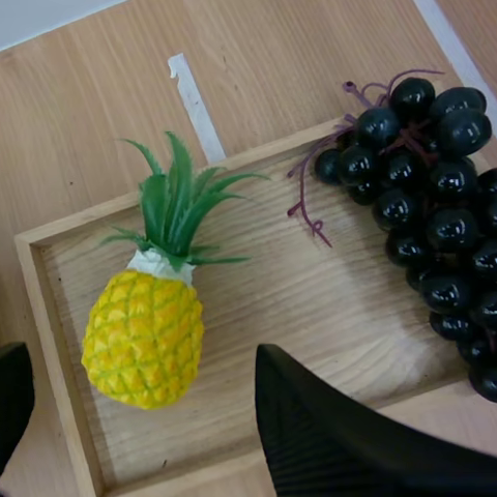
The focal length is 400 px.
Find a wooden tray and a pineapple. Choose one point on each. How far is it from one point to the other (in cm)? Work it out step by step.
Wooden tray: pixel (335, 305), depth ≈ 22.2 cm
Pineapple: pixel (145, 328), depth ≈ 17.3 cm
Offset across the image ≈ 10.0 cm
Depth offset = 22.2 - 17.3 = 4.9 cm
Distance = √(offset across the image² + depth offset²) = √(10.0² + 4.9²) = 11.1 cm
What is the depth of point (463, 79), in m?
0.246
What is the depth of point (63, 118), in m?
0.274
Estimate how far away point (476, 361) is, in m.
0.186
